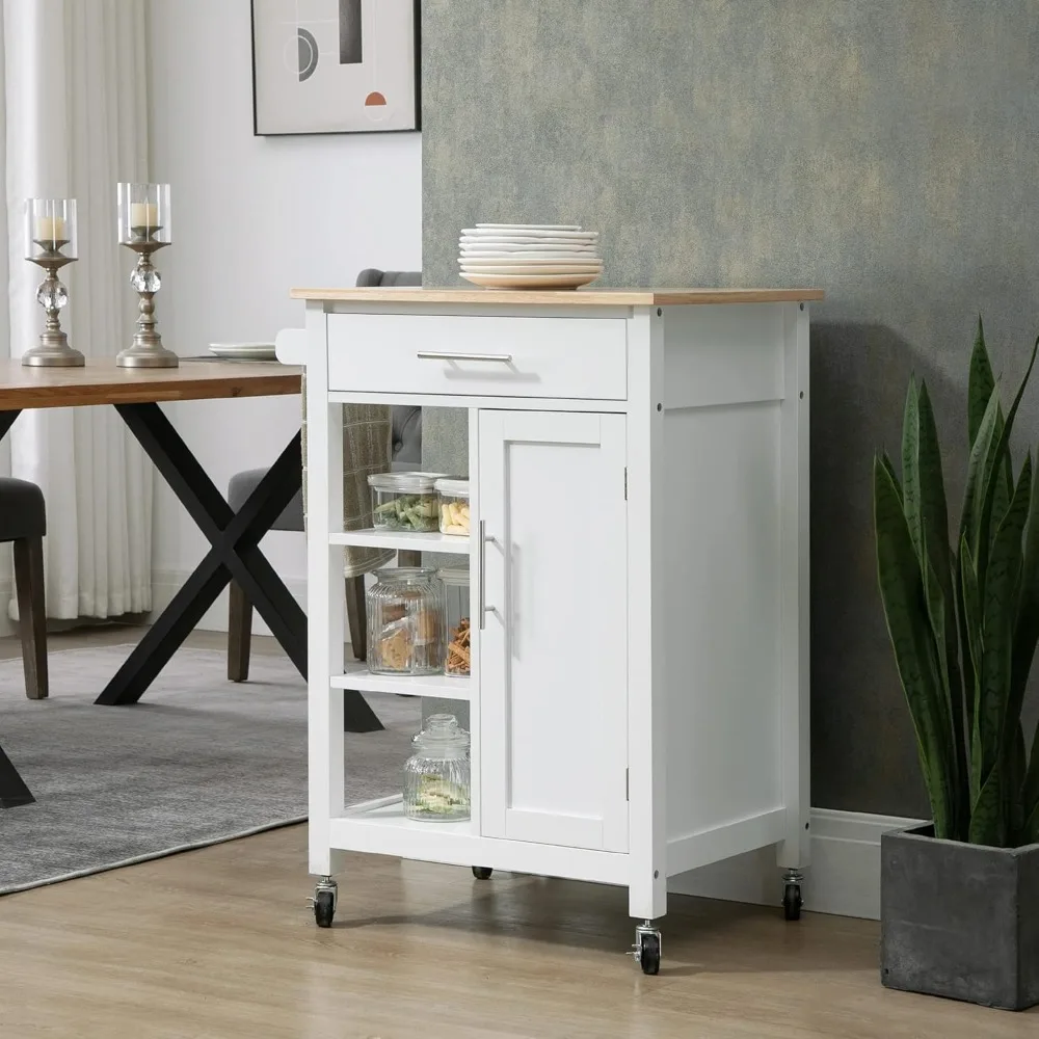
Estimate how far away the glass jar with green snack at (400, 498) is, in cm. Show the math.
Endpoints: (372, 501), (438, 501)
True span: about 9.4 cm
Apparent span = 438 - 372 = 66 px
Focal length: about 3320 px
Depth = focal length * true span / apparent span = 3320 * 9.4 / 66 = 472.8 cm
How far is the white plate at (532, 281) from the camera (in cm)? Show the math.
Endpoints: (468, 282), (593, 280)
True span: about 17.0 cm
Apparent span = sqrt((593 - 468)^2 + (282 - 280)^2) = 125 px
Depth = focal length * true span / apparent span = 3320 * 17.0 / 125 = 451.5 cm
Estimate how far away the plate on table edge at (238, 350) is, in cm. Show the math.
Endpoints: (208, 351), (275, 351)
True span: about 15.3 cm
Apparent span = 275 - 208 = 67 px
Depth = focal length * true span / apparent span = 3320 * 15.3 / 67 = 758.1 cm
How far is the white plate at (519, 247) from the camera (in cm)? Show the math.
Endpoints: (460, 247), (596, 249)
True span: about 18.4 cm
Apparent span = sqrt((596 - 460)^2 + (249 - 247)^2) = 136 px
Depth = focal length * true span / apparent span = 3320 * 18.4 / 136 = 449.2 cm
